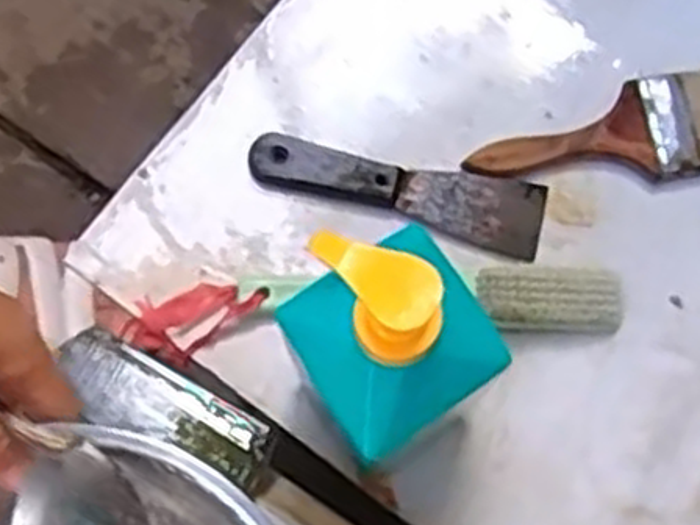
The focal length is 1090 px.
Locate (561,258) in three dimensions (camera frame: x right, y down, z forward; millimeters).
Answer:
(130, -3, 662)

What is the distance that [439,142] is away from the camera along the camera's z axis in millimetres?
690

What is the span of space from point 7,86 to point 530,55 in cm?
62.8

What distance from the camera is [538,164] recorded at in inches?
26.83

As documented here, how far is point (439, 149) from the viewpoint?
688mm

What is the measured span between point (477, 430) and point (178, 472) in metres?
0.212

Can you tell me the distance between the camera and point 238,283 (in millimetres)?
659

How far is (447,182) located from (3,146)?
59.2 cm

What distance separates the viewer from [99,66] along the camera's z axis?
44.68 inches

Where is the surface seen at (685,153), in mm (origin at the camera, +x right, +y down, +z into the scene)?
(213, -69, 678)

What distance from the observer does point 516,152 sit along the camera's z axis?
26.83 inches

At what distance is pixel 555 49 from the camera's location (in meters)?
0.712

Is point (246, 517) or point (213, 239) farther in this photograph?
point (213, 239)

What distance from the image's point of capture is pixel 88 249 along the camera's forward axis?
0.676 metres

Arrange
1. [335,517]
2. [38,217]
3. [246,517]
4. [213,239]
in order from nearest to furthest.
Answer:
[246,517]
[335,517]
[213,239]
[38,217]

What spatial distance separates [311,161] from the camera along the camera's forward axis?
679 millimetres

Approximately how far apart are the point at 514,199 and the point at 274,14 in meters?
0.204

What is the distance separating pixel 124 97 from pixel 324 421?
1.915ft

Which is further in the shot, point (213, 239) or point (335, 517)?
point (213, 239)

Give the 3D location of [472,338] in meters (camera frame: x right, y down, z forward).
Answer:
(0.054, 0.032, 0.471)

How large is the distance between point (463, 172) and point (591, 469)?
0.642ft

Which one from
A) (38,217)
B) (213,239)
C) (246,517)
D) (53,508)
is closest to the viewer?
(53,508)

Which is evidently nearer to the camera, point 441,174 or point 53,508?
point 53,508
